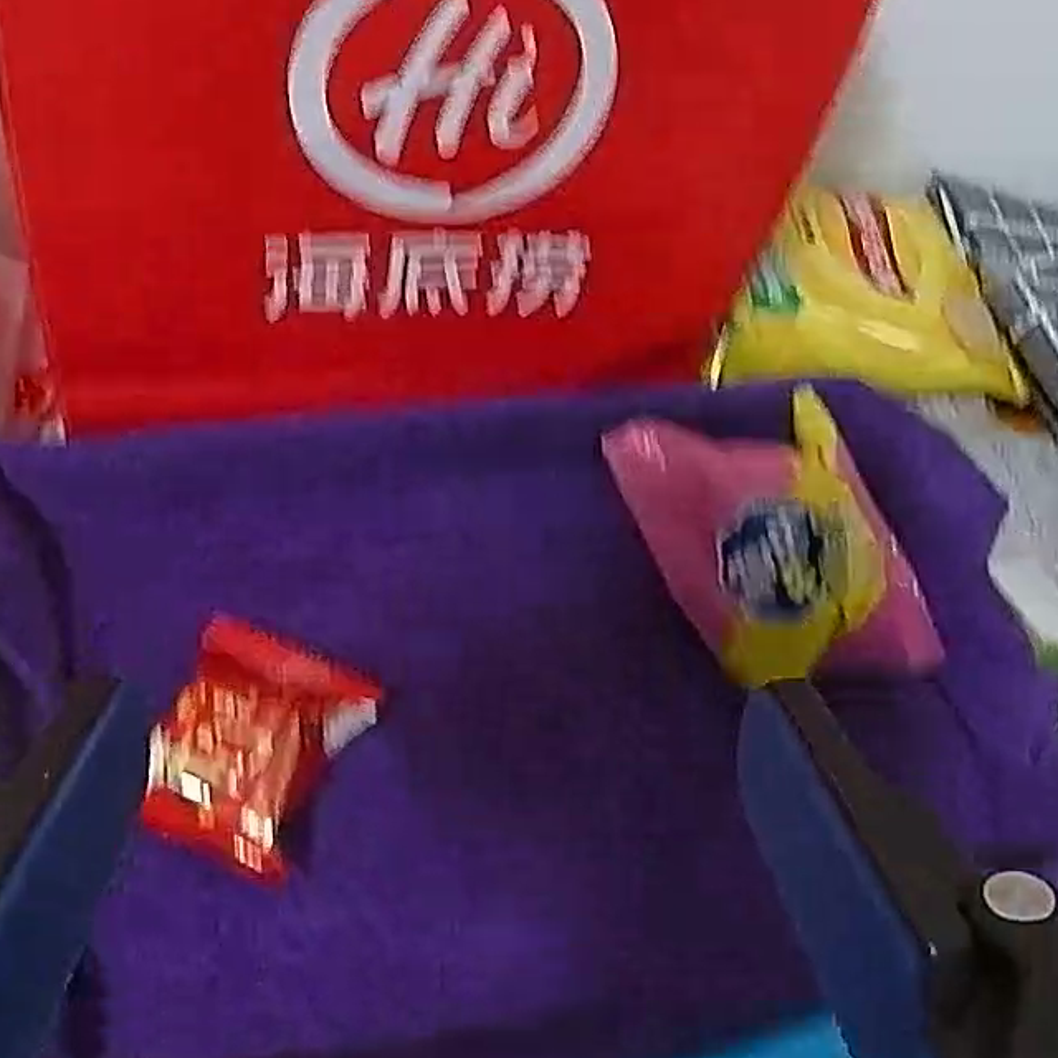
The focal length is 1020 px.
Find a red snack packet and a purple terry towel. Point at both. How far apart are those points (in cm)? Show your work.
Red snack packet: at (263, 716), depth ≈ 26.6 cm
Purple terry towel: at (529, 896), depth ≈ 26.3 cm
Difference across the image ≈ 9.0 cm
Depth difference = 26.6 - 26.3 = 0.3 cm
Straight-line distance = sqrt(difference across the image^2 + depth difference^2) = sqrt(9.0^2 + 0.3^2) = 9.0 cm
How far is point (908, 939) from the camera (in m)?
0.068
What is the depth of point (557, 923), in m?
0.258
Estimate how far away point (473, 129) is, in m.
0.256
